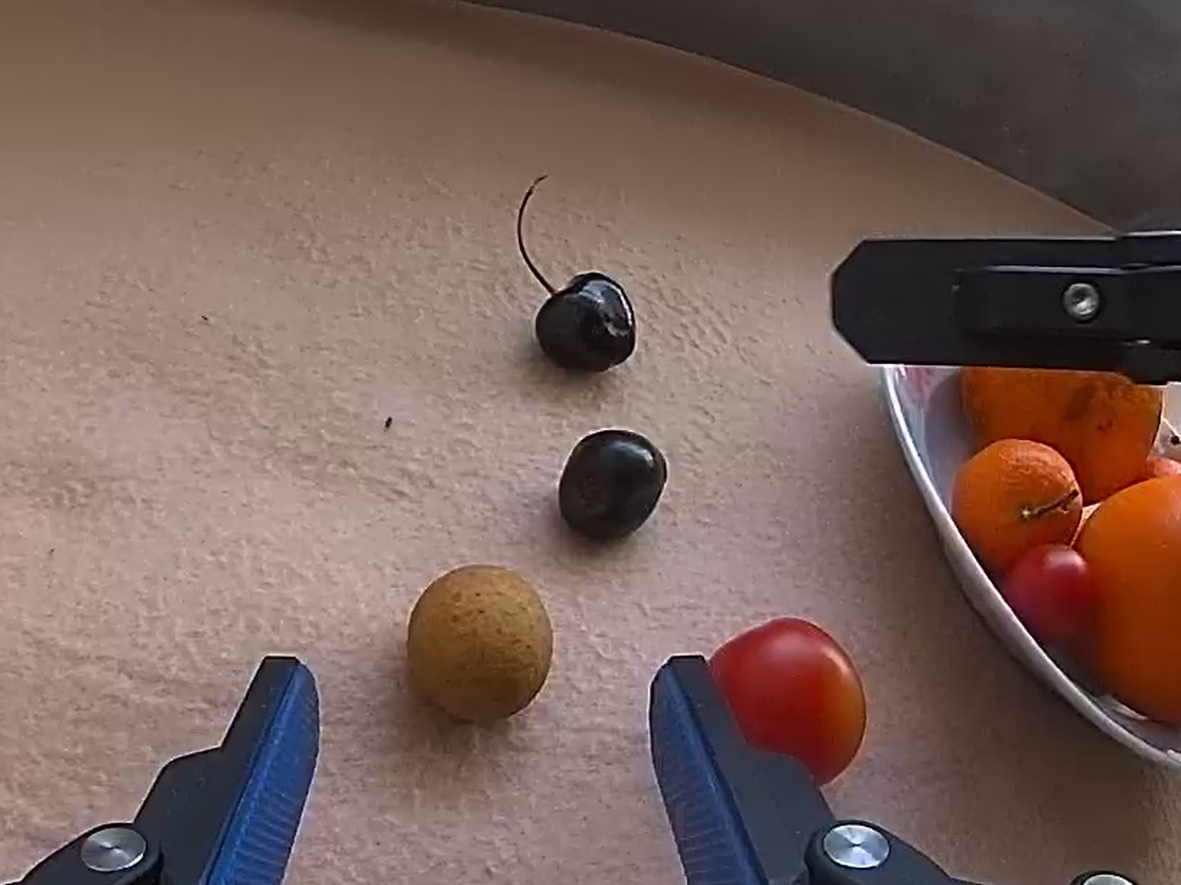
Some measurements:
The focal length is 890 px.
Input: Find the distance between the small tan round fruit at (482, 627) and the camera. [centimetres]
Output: It's about 14.3 cm away.
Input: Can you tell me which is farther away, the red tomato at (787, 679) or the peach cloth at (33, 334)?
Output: The more distant is the peach cloth.
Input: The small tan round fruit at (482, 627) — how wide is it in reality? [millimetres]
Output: 24 mm
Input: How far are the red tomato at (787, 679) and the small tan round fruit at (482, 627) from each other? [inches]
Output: About 2.2 in apart.
